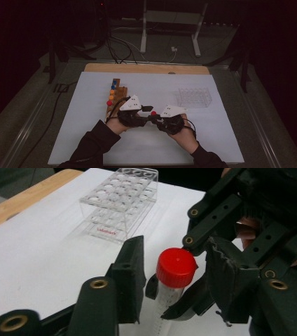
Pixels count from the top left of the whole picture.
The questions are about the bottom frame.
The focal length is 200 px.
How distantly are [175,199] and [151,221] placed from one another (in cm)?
10.5

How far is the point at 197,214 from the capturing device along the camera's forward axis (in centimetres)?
14.9

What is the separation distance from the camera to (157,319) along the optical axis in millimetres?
146

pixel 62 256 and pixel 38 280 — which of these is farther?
pixel 62 256

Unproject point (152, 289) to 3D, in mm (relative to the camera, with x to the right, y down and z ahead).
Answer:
(3, 26, 138)

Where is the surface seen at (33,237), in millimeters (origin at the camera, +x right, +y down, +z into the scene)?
(-204, -27, 358)

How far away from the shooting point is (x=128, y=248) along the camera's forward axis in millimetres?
93

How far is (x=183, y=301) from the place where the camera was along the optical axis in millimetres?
126

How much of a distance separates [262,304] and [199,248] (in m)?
0.090

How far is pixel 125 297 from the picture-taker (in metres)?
0.081

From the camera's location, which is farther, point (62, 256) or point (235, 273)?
point (62, 256)

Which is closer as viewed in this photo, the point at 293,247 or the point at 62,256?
the point at 293,247

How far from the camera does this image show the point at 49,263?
31.5 cm

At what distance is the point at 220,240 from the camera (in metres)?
0.088

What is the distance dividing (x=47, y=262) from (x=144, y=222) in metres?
0.186

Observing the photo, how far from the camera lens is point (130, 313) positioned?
0.277ft

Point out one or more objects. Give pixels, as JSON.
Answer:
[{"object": "red-capped clear plastic tube", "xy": [171, 286]}]

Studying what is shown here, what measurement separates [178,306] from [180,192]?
0.400m
